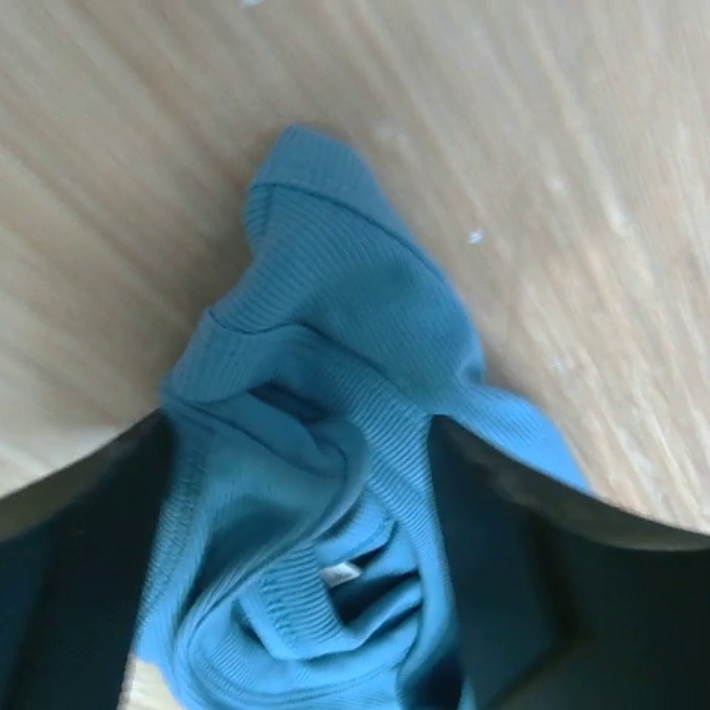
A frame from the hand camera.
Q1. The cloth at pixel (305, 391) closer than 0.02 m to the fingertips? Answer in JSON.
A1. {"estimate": true}

